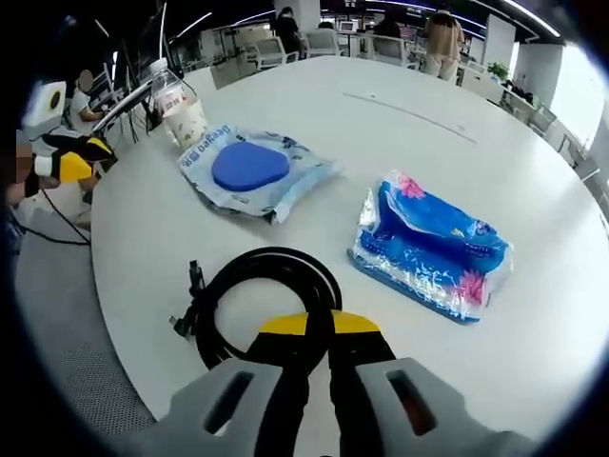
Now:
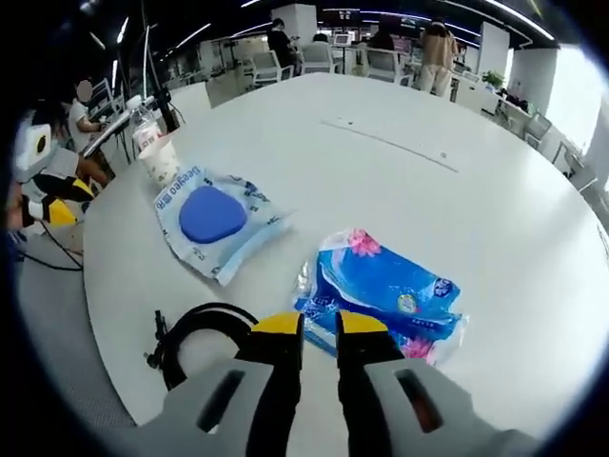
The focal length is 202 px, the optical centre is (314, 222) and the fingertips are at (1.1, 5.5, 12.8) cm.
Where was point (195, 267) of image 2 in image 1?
[239, 209]
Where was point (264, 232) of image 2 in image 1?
[312, 175]
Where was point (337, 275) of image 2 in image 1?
[399, 206]
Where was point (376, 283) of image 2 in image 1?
[430, 217]
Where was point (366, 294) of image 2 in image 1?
[426, 223]
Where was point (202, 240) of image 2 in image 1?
[241, 187]
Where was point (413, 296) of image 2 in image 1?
[462, 231]
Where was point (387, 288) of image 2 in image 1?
[440, 223]
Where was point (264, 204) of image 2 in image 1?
[307, 154]
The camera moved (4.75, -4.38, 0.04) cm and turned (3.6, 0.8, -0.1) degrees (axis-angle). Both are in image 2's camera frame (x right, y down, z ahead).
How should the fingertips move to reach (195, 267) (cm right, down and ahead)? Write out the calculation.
In image 1: (239, 209)
Lens distortion: too large to triangulate
Depth ≈ 16.8 cm
Right of the camera ≈ -11.5 cm
Down from the camera ≈ 4.3 cm
From the fingertips = (right, down, depth) − fingertips = (-11.5, 4.3, 16.8) − (1.1, 5.5, 12.8) = (-12.6, -1.2, 4.0) cm
Would closing now pinch that exact spot? no
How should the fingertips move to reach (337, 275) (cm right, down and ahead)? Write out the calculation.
In image 1: (399, 206)
Lens distortion: too large to triangulate
Depth ≈ 15.2 cm
Right of the camera = (x − centre x) × depth / focal length = (337 − 314) × 15.2 / 202 = 1.7 cm
Down from the camera = (y − centre y) × depth / focal length = (275 − 222) × 15.2 / 202 = 4.0 cm
From the fingertips = (right, down, depth) − fingertips = (1.7, 4.0, 15.2) − (1.1, 5.5, 12.8) = (0.6, -1.5, 2.4) cm
Would closing now pinch that exact spot? no
